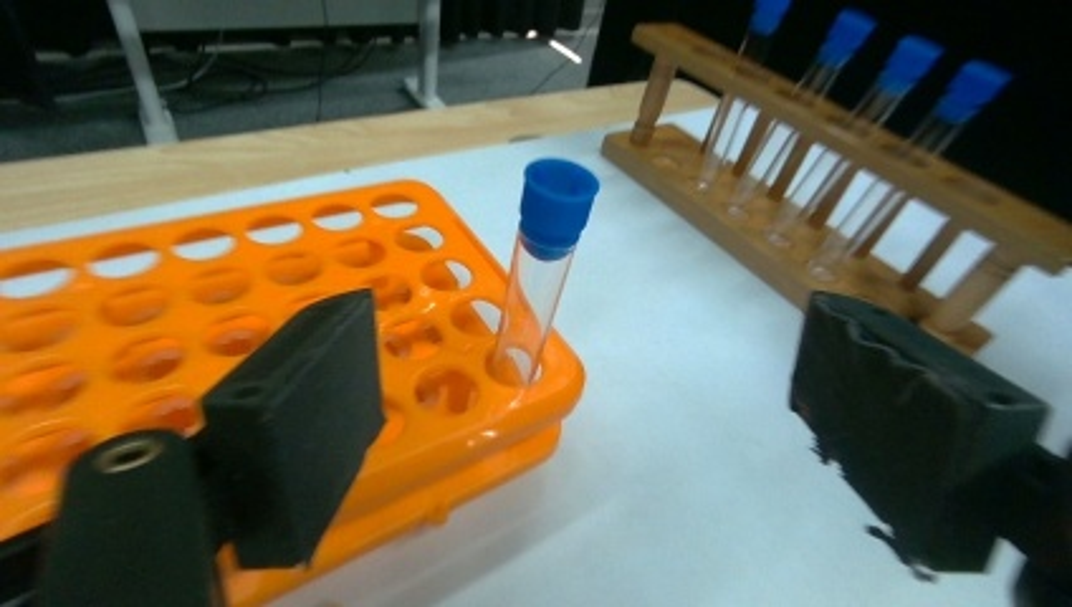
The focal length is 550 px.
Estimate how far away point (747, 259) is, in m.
0.31
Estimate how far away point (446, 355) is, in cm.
16.5
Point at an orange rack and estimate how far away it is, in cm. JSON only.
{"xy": [140, 307], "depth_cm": 16.3}
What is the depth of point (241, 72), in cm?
172.5
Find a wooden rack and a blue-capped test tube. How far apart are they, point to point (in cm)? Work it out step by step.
Wooden rack: pixel (653, 150), depth ≈ 36.5 cm
Blue-capped test tube: pixel (560, 190), depth ≈ 12.1 cm
Offset in the image plane ≈ 10.7 cm
Depth offset = 36.5 - 12.1 = 24.4 cm
Total distance = √(offset in the image plane² + depth offset²) = √(10.7² + 24.4²) = 26.6 cm
